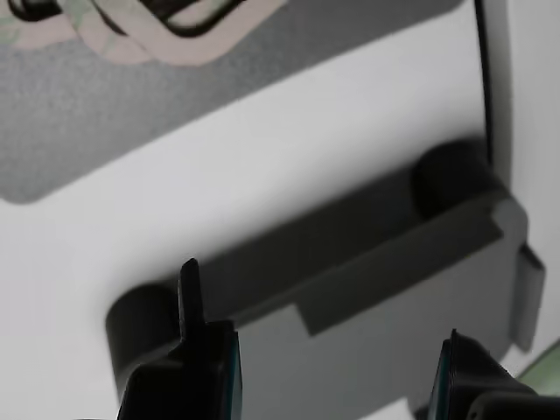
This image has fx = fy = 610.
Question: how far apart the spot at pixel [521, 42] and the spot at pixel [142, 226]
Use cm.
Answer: 25.4

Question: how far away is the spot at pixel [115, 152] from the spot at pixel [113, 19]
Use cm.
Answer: 7.8

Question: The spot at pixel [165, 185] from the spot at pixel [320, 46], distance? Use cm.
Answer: 9.8

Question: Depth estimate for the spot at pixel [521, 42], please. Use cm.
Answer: 34.0

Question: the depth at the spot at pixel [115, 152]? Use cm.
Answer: 26.1

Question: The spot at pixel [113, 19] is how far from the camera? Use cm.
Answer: 19.7

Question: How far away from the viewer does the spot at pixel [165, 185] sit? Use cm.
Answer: 28.5

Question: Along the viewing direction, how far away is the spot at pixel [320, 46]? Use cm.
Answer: 26.4

